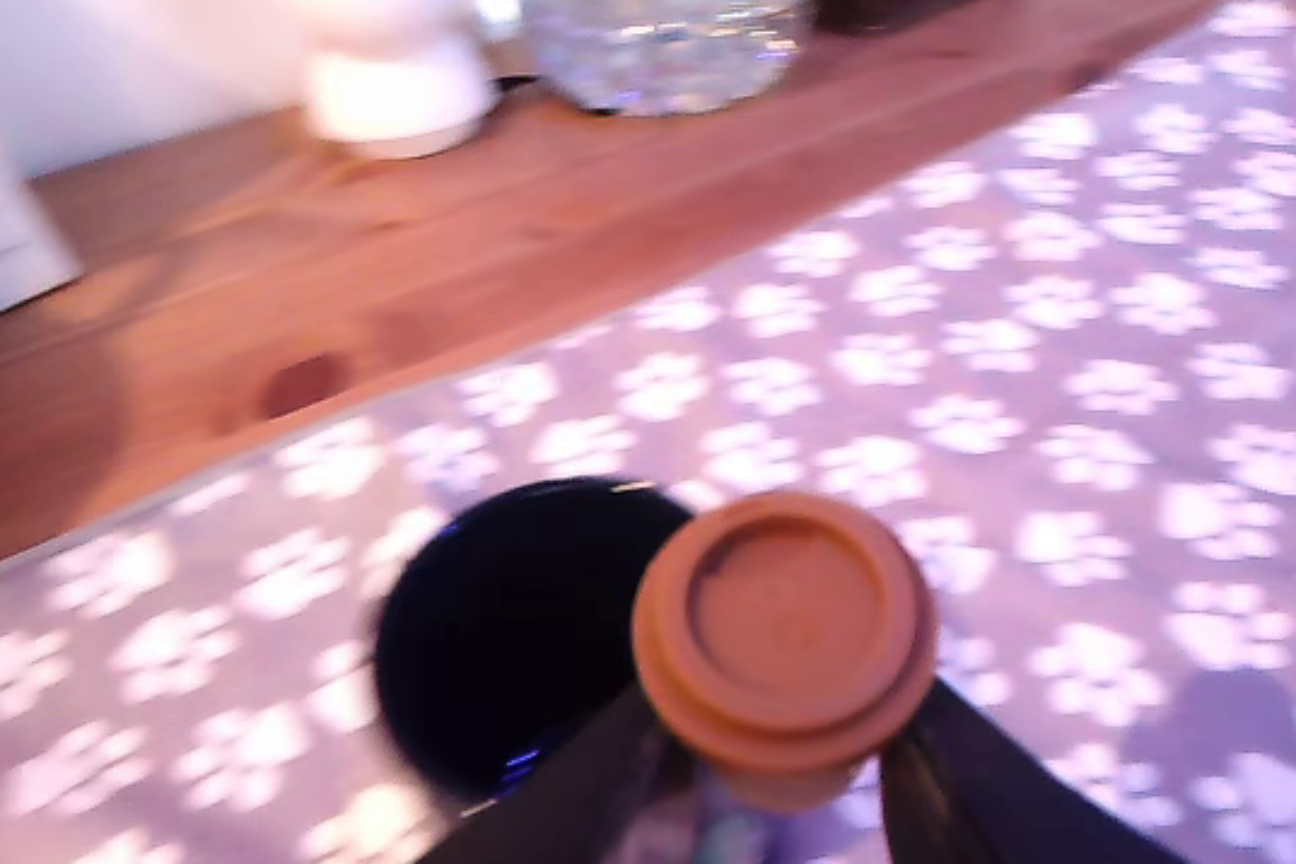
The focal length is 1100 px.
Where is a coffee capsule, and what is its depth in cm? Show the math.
Position in the image: (787, 633)
Opposite edges: (784, 491), (784, 775)
Size in the image = 775 - 491 = 284 px
True size ~ 2.7 cm
Distance = focal length * true size / size in the image = 1100 * 2.7 / 284 = 10.5 cm
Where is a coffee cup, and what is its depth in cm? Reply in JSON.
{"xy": [517, 633], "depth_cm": 26.7}
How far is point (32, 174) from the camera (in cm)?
53.9
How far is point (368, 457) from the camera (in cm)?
38.0
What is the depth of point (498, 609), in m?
0.259
